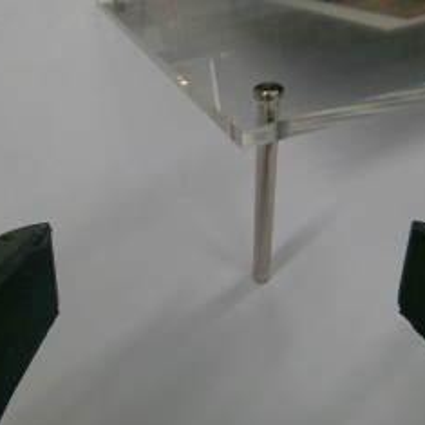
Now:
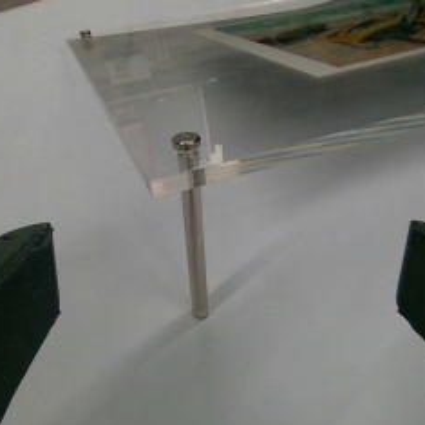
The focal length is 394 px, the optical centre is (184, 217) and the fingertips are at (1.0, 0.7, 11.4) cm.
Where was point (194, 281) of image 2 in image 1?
[259, 242]
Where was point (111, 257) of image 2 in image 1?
[163, 221]
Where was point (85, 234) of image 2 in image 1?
[135, 198]
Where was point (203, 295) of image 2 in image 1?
[266, 258]
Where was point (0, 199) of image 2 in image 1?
[43, 165]
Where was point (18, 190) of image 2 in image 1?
[61, 156]
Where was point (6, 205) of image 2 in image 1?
[50, 170]
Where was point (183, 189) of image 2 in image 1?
[266, 142]
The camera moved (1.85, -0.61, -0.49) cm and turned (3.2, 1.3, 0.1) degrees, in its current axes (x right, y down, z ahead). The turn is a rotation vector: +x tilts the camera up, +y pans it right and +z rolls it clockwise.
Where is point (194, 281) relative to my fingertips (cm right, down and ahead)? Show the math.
Match in image 1: (259, 242)
Lens distortion: small
Corrected for the turn = (259, 242) rotated by (-3.2, -1.3, -0.1) degrees = (250, 264)
Shift in x = 250 - 194 = 56 px
Pixels from centre = 250 - 184 = 66 px
Depth = (focal length * move right - pixels from centre * move ahead) / shift = (394 * 1.85 - 66 * (-0.49)) / 56 = (728.9 - (-32.34)) / 56 = 761.24 / 56 = 13.6 cm
Right of the camera = (x - centre x) * depth / focal length = (194 - 184) * 13.6 / 394 = 0.3 cm
Down from the camera = (y - centre y) * depth / focal length = (281 - 217) * 13.6 / 394 = 2.2 cm
From the fingertips = (right, down, depth) - fingertips = (0.3, 2.2, 13.6) - (1.0, 0.7, 11.4) = (-0.7, 1.5, 2.2) cm
Between the fingers? no
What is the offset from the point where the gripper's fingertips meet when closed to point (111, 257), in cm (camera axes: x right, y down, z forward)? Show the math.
Match in image 1: (163, 221)
Lens distortion: small
Corrected for the turn = (163, 221) rotated by (-3.2, -1.3, -0.1) degrees = (154, 243)
Shift in x = 154 - 111 = 43 px
Pixels from centre = 154 - 184 = -30 px
Depth = (focal length * move right - pixels from centre * move ahead) / shift = (394 * 1.85 - (-30) * (-0.49)) / 43 = (728.9 - 14.7) / 43 = 714.2 / 43 = 16.6 cm
Right of the camera = (x - centre x) * depth / focal length = (111 - 184) * 16.6 / 394 = -3.1 cm
Down from the camera = (y - centre y) * depth / focal length = (257 - 217) * 16.6 / 394 = 1.7 cm
From the fingertips = (right, down, depth) - fingertips = (-3.1, 1.7, 16.6) - (1.0, 0.7, 11.4) = (-4.1, 1.0, 5.2) cm
Between the fingers? no
